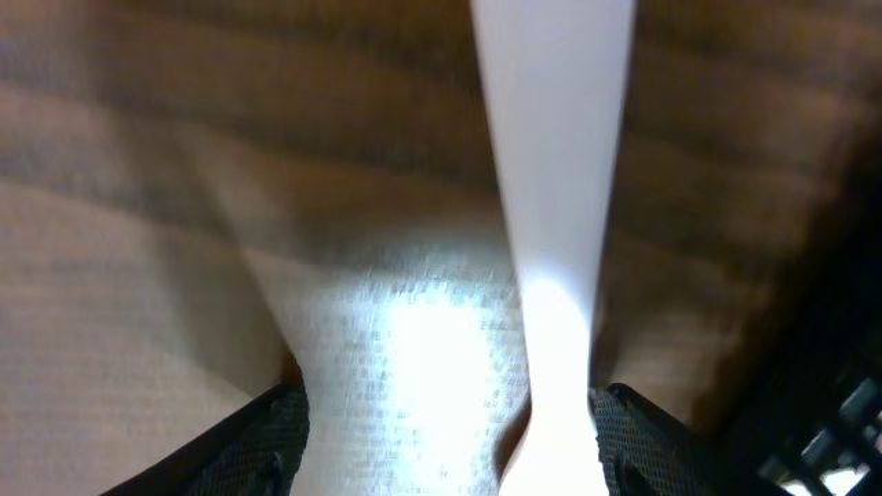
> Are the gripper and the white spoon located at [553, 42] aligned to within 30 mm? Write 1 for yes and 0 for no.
0
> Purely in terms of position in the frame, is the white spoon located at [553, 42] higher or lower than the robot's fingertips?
higher
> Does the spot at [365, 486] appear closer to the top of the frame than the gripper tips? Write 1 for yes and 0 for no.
0
